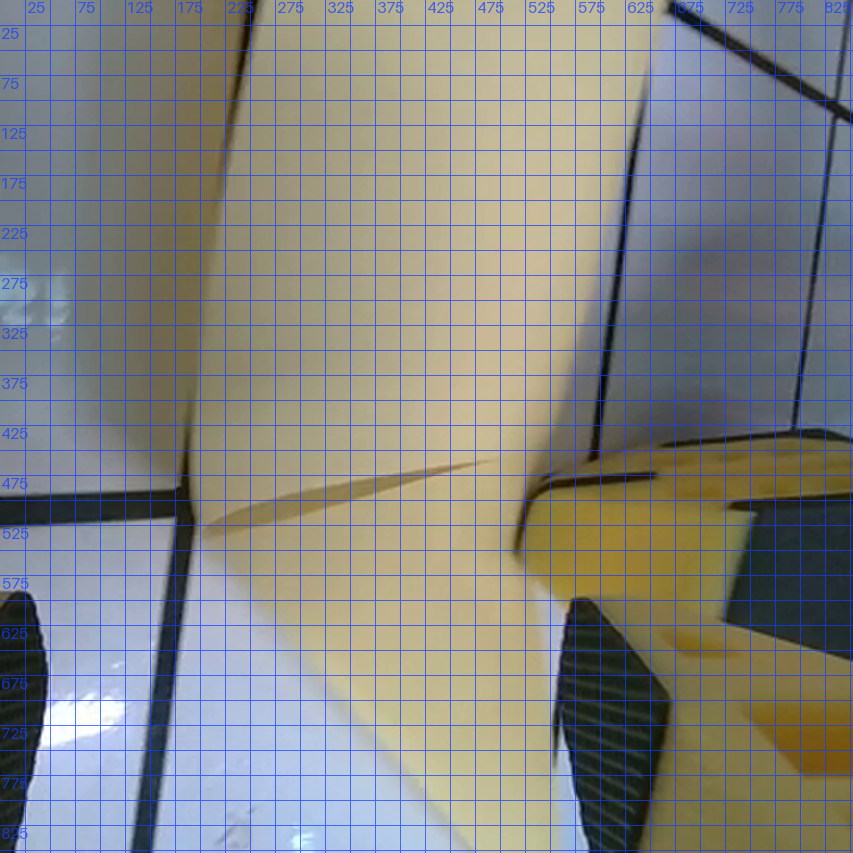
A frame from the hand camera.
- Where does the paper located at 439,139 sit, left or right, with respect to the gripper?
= right
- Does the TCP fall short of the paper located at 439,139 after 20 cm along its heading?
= No.
